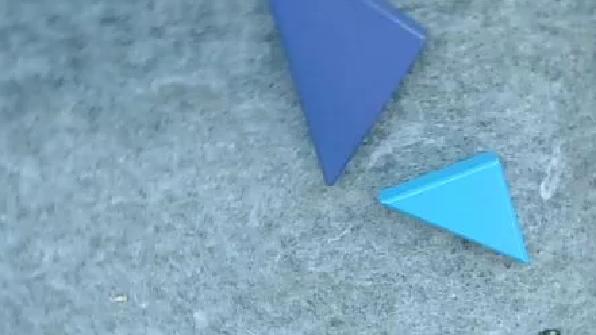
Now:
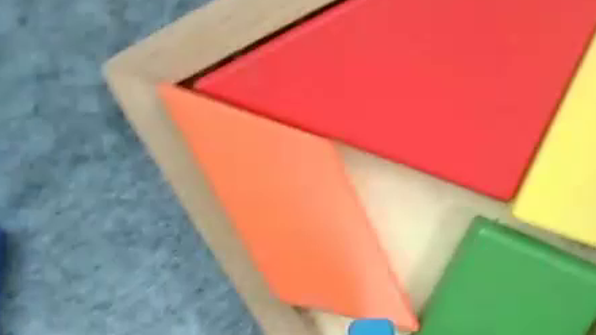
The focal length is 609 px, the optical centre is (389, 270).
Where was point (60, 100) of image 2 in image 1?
out of view
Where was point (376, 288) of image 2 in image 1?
out of view
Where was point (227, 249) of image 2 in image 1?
out of view
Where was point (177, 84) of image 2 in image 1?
out of view
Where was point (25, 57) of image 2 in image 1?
out of view
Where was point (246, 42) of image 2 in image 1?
out of view
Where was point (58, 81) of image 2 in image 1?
out of view
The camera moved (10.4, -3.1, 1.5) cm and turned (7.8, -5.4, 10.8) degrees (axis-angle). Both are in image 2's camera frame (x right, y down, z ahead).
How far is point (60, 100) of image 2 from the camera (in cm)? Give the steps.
Match in image 1: out of view, so can't triangulate
Estimated depth ≈ 12.9 cm
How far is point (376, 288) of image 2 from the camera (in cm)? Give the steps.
Match in image 1: out of view, so can't triangulate
Estimated depth ≈ 13.5 cm
